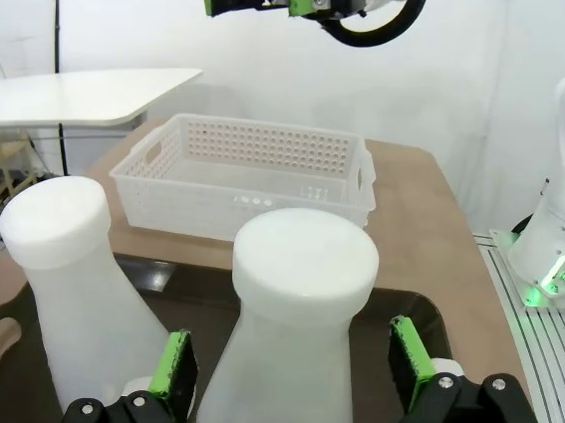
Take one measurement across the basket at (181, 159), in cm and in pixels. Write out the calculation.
Real size ≈ 28.6 cm
Opposite edges: (116, 166), (373, 196)
Size in the image = sqrt((373 - 116)^2 + (196 - 166)^2) = 259 px
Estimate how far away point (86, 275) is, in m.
0.136
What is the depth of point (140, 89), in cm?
93.9
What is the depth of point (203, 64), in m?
1.304
